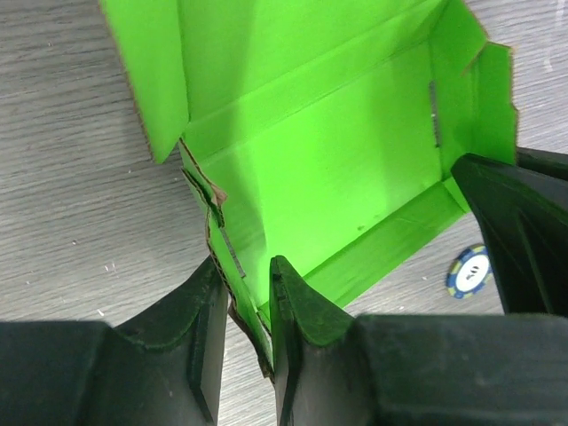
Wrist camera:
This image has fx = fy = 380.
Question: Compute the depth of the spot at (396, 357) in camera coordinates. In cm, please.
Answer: 3.2 cm

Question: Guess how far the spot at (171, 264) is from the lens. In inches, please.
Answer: 6.5 in

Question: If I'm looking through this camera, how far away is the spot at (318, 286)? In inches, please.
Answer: 7.2 in

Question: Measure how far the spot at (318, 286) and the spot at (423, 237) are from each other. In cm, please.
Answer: 6.0 cm

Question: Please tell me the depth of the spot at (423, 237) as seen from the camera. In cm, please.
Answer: 19.7 cm

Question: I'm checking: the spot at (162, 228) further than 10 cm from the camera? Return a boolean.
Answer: true

